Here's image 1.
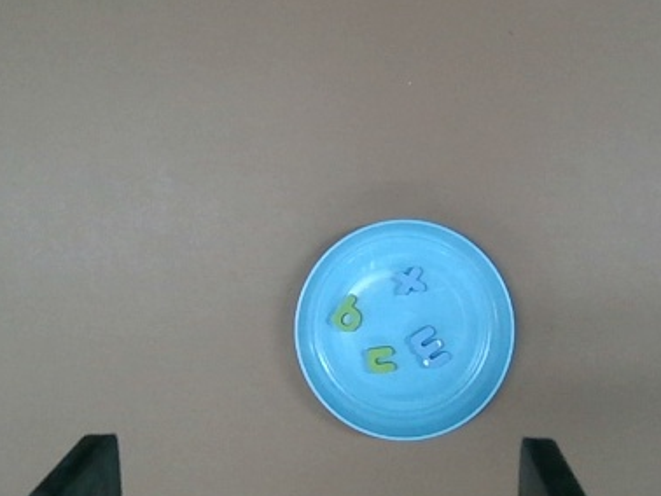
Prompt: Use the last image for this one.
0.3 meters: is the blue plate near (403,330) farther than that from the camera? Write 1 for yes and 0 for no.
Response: 1

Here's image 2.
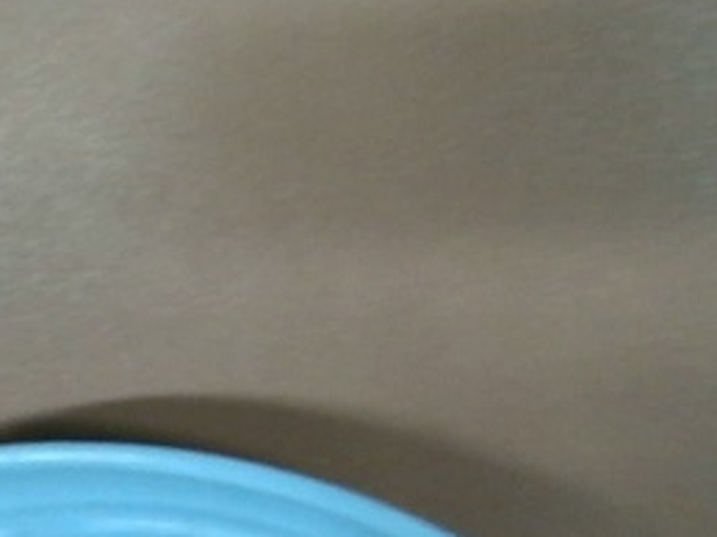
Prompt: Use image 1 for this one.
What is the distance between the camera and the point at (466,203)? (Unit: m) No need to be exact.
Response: The distance between the lens and the point at (466,203) is 0.64 meters.

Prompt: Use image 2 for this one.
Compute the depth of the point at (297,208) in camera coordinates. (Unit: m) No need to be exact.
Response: The distance from the camera to the point at (297,208) comes out to 0.16 meters.

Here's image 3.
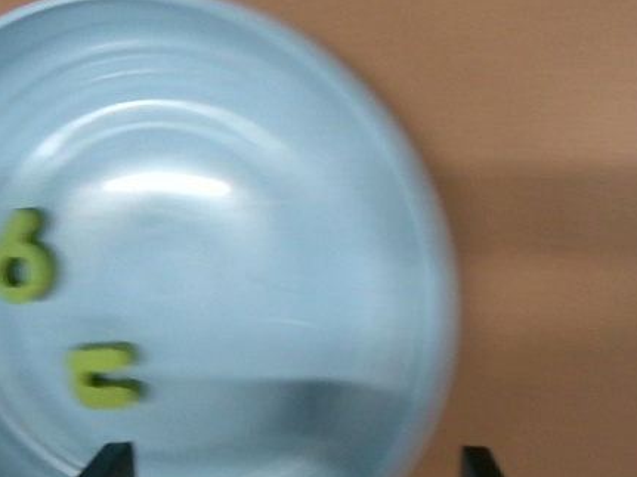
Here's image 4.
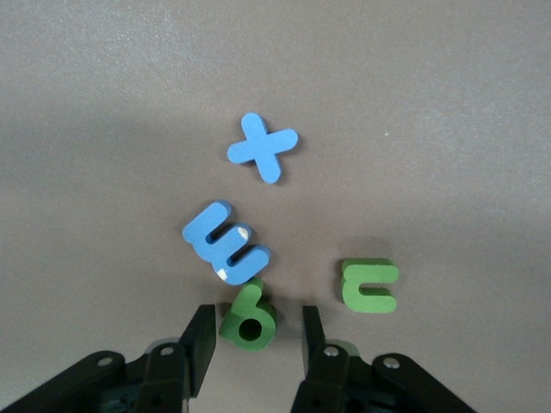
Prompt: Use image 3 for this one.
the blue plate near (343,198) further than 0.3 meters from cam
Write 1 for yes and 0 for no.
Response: 0

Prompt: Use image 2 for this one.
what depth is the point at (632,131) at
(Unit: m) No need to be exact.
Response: Seen from the camera, the point at (632,131) lies at a depth of 0.16 meters.

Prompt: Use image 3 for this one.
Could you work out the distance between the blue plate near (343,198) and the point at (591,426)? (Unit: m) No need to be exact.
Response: Going straight from the blue plate near (343,198) to the point at (591,426) covers 0.12 meters.

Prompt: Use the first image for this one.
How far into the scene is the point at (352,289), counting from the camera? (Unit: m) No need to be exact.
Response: The picture puts the point at (352,289) at a depth of 0.64 meters.

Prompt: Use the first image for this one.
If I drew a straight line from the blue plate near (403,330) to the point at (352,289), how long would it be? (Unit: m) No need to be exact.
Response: The distance from the blue plate near (403,330) to the point at (352,289) is 0.06 meters.

